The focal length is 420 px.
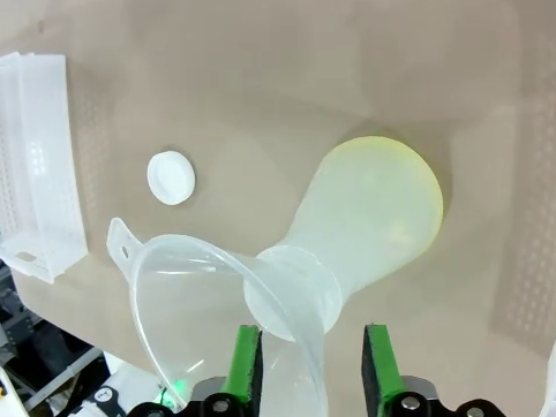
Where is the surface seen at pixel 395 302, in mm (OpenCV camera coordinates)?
(101, 81, 343)

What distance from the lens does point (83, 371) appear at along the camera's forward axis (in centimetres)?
201.2

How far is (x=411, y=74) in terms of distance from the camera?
28.2cm

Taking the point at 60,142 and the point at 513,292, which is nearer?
the point at 513,292

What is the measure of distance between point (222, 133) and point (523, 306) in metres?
0.301

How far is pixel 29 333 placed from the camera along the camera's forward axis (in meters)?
1.557

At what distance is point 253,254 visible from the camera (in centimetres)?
39.8

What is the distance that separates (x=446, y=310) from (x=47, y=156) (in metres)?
0.465

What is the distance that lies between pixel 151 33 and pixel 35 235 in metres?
0.394

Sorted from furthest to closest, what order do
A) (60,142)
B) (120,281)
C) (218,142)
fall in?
(120,281) > (60,142) > (218,142)

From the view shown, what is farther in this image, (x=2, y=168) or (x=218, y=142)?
(x=2, y=168)

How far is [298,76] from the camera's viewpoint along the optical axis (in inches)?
12.73

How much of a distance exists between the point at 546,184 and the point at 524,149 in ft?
0.103

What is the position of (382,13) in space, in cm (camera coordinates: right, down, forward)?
(7.5, -14.6, 27.7)

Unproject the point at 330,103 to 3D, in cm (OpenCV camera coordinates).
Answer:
(4.0, -8.3, 31.8)

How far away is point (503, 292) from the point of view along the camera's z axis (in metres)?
0.294

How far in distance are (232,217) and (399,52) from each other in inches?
8.39

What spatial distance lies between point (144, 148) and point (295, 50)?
196mm

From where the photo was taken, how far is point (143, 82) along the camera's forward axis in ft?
1.305

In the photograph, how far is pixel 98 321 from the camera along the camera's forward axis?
581 millimetres

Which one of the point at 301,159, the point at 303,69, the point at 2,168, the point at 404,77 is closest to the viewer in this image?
the point at 404,77

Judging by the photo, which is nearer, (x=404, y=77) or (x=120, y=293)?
(x=404, y=77)

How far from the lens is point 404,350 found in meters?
0.352
